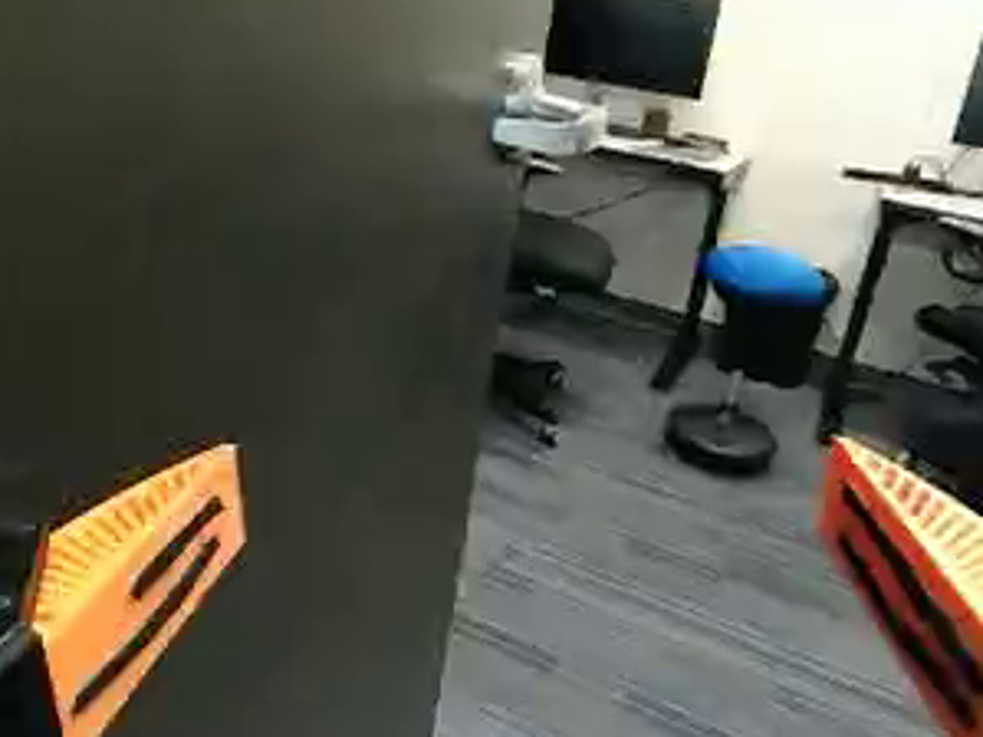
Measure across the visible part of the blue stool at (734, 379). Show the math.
Actual span ≈ 62.7 cm
Edges: (704, 468), (779, 250)
Apparent span = sqrt((779 - 704)^2 + (468 - 250)^2) = 231 px
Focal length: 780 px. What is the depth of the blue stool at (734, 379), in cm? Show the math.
Distance = focal length * actual span / apparent span = 780 * 62.7 / 231 = 211.7 cm
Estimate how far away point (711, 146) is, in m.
2.902
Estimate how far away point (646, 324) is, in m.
3.234
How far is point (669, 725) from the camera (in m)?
1.322
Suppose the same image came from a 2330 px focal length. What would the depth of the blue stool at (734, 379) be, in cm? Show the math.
Distance = focal length * actual span / apparent span = 2330 * 62.7 / 231 = 632.4 cm
